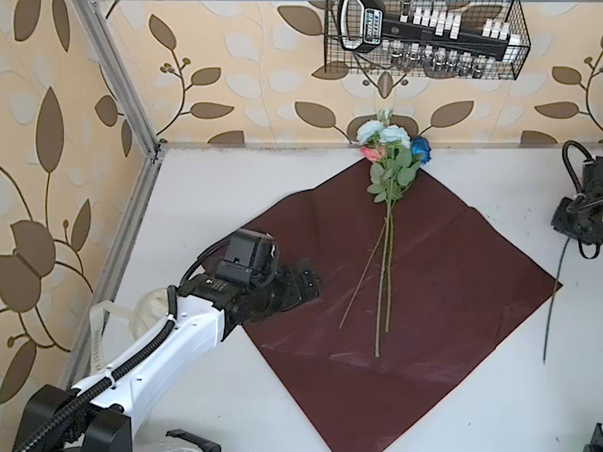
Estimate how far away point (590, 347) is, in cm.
89.2
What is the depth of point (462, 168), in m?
1.19
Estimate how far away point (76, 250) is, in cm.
96.6
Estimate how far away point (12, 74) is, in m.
0.79
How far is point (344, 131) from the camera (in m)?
1.24
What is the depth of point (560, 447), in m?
0.80
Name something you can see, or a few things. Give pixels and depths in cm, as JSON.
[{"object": "black tool in basket", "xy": [362, 25], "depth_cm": 88.1}]
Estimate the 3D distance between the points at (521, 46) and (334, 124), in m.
0.52
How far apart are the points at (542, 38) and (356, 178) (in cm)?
50.8
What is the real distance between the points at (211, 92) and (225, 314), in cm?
69.8
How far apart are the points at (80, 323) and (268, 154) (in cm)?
55.2
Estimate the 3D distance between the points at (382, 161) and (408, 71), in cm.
21.5
